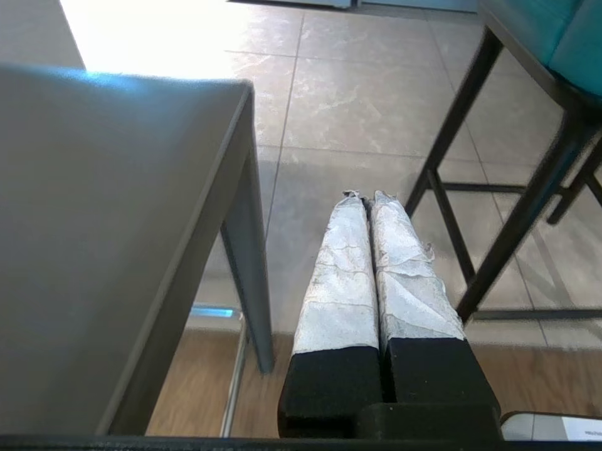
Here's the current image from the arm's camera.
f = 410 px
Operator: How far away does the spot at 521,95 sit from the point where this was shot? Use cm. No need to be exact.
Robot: approx. 147 cm
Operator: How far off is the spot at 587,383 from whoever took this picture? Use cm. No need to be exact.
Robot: approx. 73 cm
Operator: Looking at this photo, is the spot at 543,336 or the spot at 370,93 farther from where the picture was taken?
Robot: the spot at 370,93
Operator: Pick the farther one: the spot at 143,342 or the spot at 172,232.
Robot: the spot at 172,232
